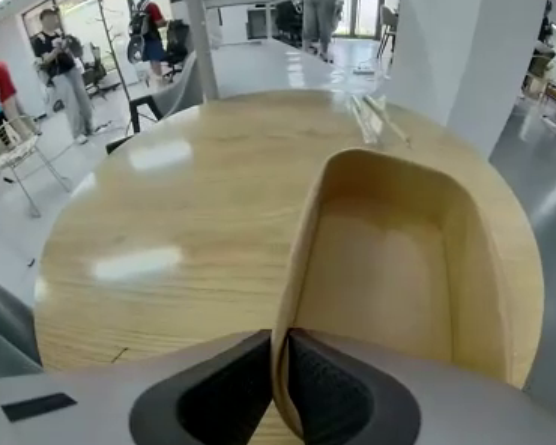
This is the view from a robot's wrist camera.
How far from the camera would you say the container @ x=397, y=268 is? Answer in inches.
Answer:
Maybe 5.9 inches.
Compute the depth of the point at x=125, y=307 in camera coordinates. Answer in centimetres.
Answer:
Close to 16.5 centimetres.
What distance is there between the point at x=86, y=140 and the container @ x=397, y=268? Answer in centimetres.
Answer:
That's roughly 323.6 centimetres.
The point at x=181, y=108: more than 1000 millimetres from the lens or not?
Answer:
no
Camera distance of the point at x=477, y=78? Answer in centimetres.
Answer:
Approximately 29.8 centimetres.
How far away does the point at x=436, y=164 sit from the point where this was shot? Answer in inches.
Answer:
Maybe 10.6 inches.
